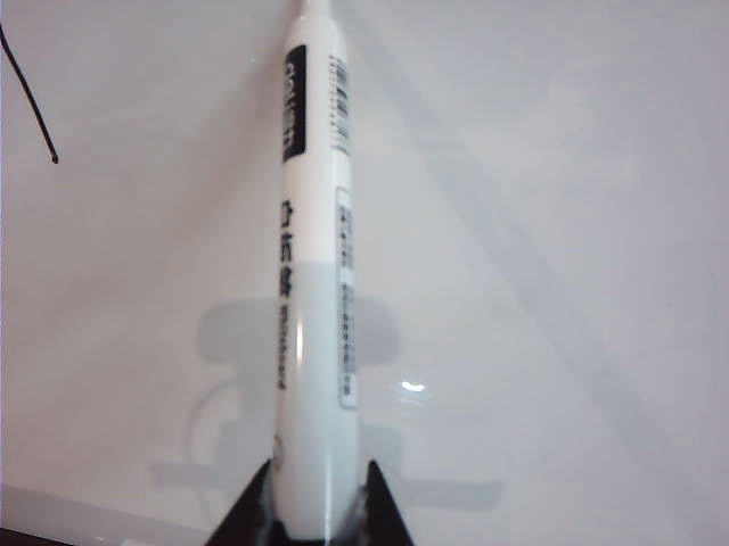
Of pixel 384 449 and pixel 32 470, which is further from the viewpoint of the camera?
pixel 32 470

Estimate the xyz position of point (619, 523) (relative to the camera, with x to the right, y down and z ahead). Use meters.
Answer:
(0.123, 0.125, 0.258)

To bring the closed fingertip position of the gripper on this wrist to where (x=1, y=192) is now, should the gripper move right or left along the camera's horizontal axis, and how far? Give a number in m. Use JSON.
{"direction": "left", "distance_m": 0.204}

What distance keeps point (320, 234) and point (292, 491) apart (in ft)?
0.15

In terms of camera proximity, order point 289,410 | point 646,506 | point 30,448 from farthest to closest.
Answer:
point 30,448 → point 646,506 → point 289,410

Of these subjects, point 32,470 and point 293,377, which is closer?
point 293,377

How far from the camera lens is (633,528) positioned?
0.26 m

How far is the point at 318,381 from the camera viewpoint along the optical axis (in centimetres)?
9.3

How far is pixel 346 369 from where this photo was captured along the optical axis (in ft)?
0.32

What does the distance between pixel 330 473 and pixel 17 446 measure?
0.36m

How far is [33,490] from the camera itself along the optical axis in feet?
1.24

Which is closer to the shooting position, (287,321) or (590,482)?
(287,321)

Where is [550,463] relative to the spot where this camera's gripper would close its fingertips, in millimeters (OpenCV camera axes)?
(98, 59, 164)

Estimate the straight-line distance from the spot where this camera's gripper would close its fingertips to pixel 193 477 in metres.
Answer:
0.26

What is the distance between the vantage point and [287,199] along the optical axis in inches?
4.21

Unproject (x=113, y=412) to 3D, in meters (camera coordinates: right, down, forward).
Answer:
(-0.153, 0.084, 0.310)

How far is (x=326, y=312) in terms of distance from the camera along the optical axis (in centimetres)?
9.8

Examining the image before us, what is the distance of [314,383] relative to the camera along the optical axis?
0.303 ft

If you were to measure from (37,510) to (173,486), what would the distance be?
0.16 metres

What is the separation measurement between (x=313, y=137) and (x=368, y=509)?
0.07m

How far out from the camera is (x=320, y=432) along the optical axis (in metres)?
0.09

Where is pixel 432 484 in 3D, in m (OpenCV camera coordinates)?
(0.032, 0.110, 0.269)

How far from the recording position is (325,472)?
0.284 feet

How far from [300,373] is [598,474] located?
0.728 feet

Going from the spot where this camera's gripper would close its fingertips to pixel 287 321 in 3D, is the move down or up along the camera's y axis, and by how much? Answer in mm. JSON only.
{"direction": "up", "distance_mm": 28}

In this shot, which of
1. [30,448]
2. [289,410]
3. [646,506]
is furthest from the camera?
[30,448]
